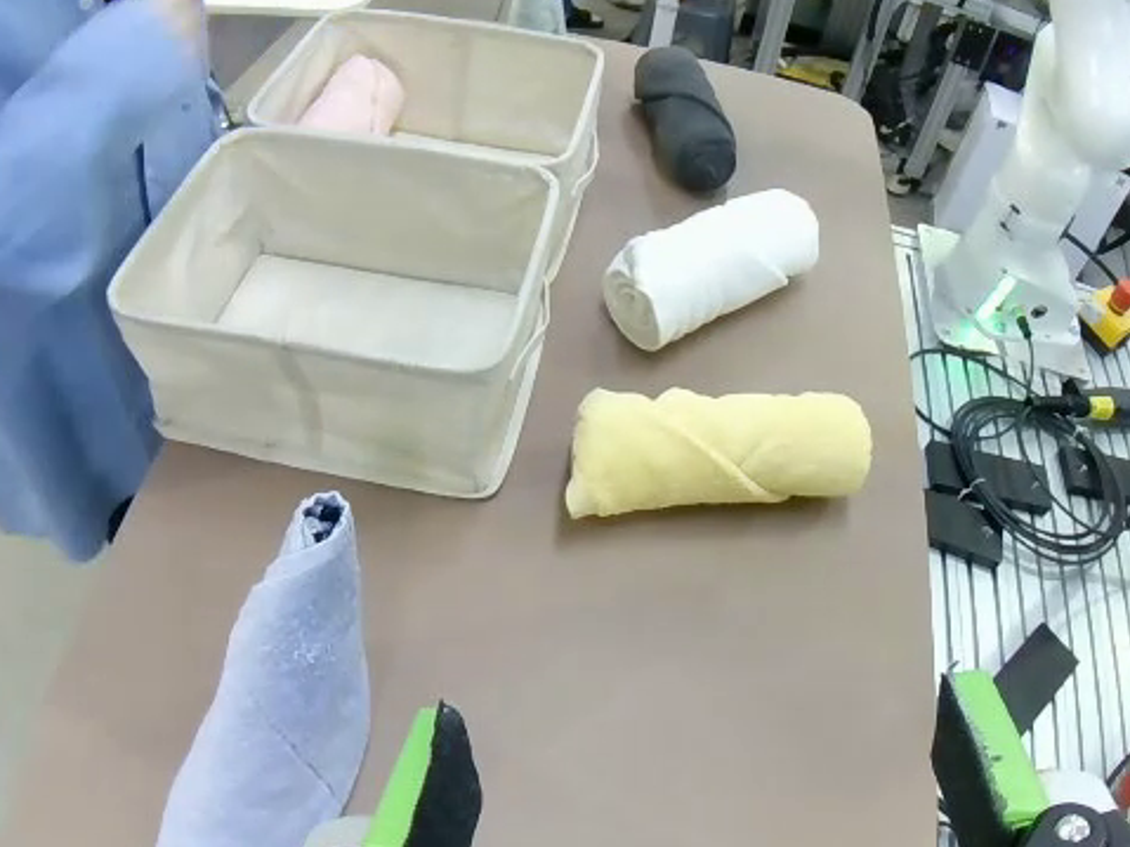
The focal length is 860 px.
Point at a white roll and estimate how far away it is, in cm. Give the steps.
Location: (711, 270)
Opposite edges: (689, 218), (735, 311)
Apparent span = √((735 − 689)² + (311 − 218)²) = 104 px
True span ≈ 8.9 cm
Depth = focal length × true span ÷ apparent span = 860 × 8.9 ÷ 104 = 73.6 cm
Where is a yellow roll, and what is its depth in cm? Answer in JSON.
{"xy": [715, 454], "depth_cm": 57.8}
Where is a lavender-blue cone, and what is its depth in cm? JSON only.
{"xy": [288, 704], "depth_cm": 40.8}
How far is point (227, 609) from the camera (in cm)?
52.5
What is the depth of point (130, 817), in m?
0.433
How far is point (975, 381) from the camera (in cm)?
98.3
